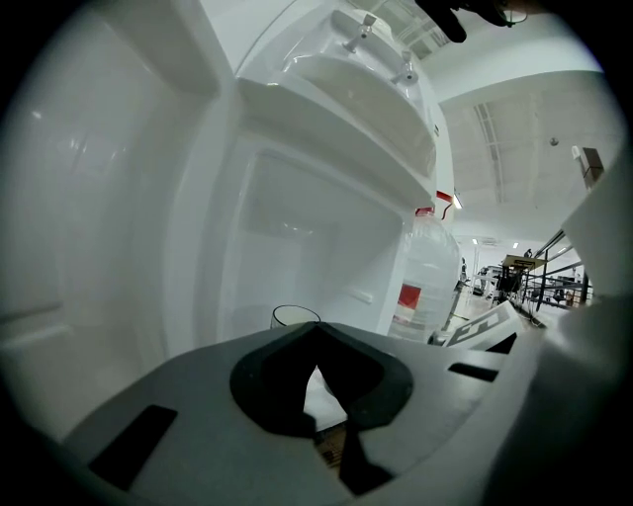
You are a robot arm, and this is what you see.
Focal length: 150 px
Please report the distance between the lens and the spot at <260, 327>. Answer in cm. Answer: 28.9
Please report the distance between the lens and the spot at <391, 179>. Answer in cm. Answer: 17.0
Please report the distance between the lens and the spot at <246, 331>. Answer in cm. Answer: 27.5
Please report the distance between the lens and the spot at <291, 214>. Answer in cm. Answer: 29.9
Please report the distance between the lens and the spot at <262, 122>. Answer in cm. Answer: 10.7
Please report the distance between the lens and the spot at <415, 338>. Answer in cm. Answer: 31.2
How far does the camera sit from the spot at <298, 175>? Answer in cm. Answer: 16.4
